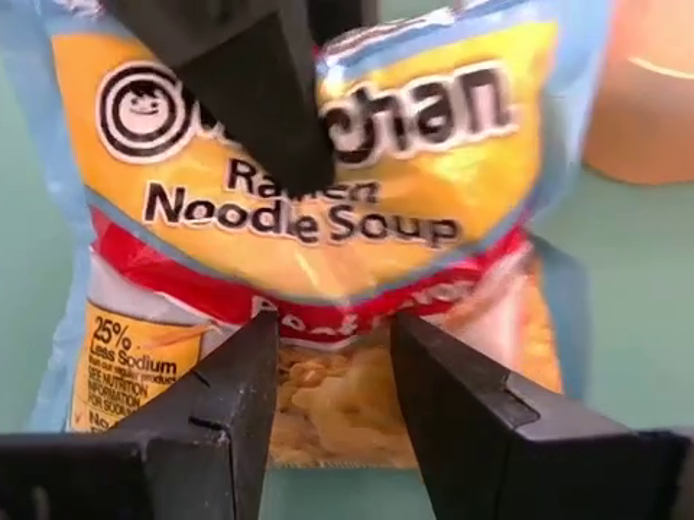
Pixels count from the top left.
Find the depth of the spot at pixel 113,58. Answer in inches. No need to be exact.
Approximately 4 in
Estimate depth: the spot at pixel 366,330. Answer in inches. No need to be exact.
Approximately 4 in
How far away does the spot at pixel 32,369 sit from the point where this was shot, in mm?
Approximately 147 mm
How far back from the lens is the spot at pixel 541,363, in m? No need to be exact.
Approximately 0.11 m
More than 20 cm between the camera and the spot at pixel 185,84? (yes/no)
No
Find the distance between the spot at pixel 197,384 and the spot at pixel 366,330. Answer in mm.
Approximately 46 mm
